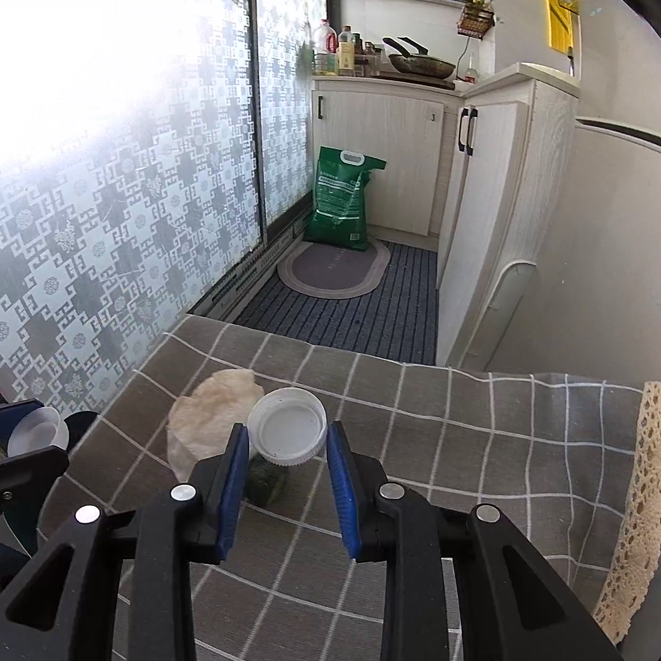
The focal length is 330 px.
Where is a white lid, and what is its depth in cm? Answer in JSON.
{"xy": [286, 423], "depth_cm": 12.6}
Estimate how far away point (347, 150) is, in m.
1.136
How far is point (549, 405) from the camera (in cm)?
16.2
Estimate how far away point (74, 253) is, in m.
0.423
